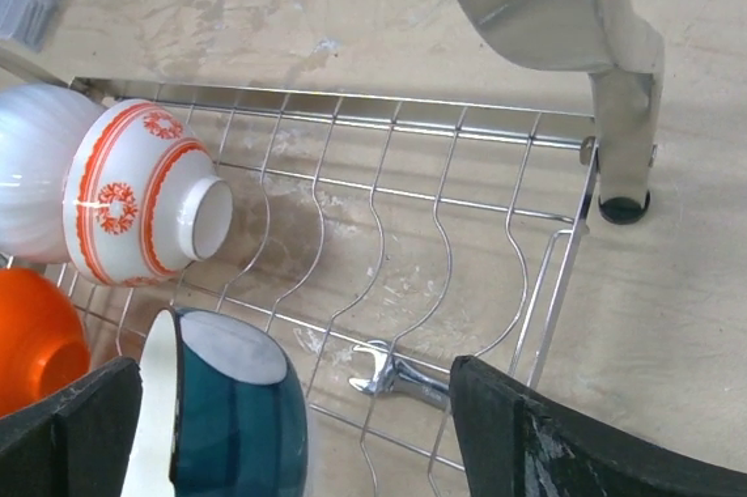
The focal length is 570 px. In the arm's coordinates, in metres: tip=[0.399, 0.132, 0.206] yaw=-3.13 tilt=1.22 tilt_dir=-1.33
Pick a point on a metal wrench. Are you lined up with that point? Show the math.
Metal wrench: pixel (395, 378)
Where the gripper would land if it went straight down: (478, 414)
Error right in the picture: about -0.045 m
Error up in the picture: about 0.023 m
Picture right, in the arm's axes = (cos(yaw), sin(yaw)) = (cos(-3.13), sin(-3.13)) = (-1.000, -0.012)
Picture up, in the arm's axes = (-sin(yaw), cos(yaw)) = (0.012, -1.000)
Move = error right * picture right + error up * picture up = -0.045 * (-1.000, -0.012) + 0.023 * (0.012, -1.000) = (0.045, -0.022) m
Goal = tip + move = (0.399, 0.132) + (0.045, -0.022) = (0.444, 0.110) m
Length of the move = sqrt(0.045^2 + (-0.022)^2) = 0.050 m
Lined up (within 0.02 m)? 0.050 >= 0.02, so no
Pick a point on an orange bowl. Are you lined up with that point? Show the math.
Orange bowl: pixel (7, 351)
Where the gripper would land if it went straight down: (478, 414)
Error right in the picture: about -0.247 m
Error up in the picture: about 0.039 m
Picture right, in the arm's axes = (cos(yaw), sin(yaw)) = (cos(-3.13), sin(-3.13)) = (-1.000, -0.012)
Picture up, in the arm's axes = (-sin(yaw), cos(yaw)) = (0.012, -1.000)
Move = error right * picture right + error up * picture up = -0.247 * (-1.000, -0.012) + 0.039 * (0.012, -1.000) = (0.247, -0.036) m
Goal = tip + move = (0.399, 0.132) + (0.247, -0.036) = (0.646, 0.096) m
Length of the move = sqrt(0.247^2 + (-0.036)^2) = 0.250 m
Lined up (within 0.02 m)? 0.250 >= 0.02, so no
